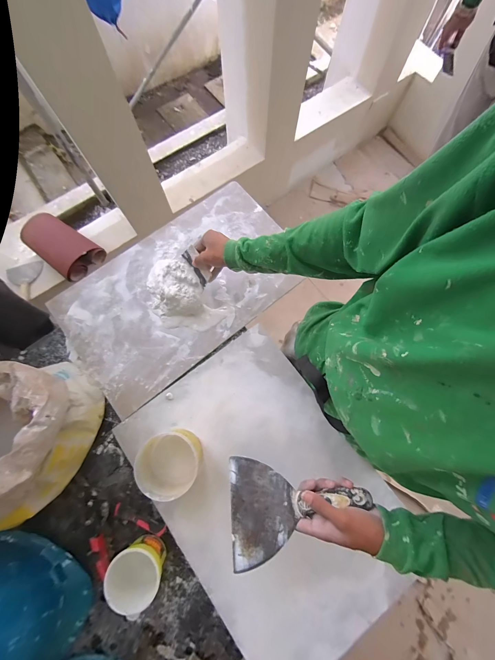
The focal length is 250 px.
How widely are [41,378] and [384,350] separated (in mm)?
531

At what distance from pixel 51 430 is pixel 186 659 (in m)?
0.509

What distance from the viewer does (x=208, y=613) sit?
498 mm

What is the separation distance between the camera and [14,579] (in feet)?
1.458

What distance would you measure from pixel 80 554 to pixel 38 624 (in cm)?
9.8

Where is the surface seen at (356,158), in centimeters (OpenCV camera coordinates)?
(74.8, -117.5, 174.3)

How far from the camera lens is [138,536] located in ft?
1.729

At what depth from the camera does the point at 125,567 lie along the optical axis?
0.467 m

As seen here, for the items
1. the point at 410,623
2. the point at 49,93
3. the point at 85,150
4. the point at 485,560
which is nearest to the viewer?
the point at 485,560

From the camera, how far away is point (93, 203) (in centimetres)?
172.3

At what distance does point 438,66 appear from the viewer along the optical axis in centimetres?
144.6

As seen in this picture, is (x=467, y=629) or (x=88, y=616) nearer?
(x=88, y=616)

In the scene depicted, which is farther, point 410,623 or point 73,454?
point 410,623

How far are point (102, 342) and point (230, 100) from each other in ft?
4.875

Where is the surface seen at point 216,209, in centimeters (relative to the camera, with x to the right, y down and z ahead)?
(-8.6, -33.2, 70.2)

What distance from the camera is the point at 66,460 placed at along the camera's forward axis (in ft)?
1.511

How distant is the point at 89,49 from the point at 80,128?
0.707ft

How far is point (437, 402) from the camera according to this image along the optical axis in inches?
9.15

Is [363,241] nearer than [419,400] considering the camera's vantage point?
No

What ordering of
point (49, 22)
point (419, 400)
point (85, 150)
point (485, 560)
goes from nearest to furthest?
point (419, 400)
point (485, 560)
point (49, 22)
point (85, 150)

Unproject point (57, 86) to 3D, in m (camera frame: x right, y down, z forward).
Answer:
(-0.526, -0.673, 0.704)

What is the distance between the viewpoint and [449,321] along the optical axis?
0.210m

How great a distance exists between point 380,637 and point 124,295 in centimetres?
173.3
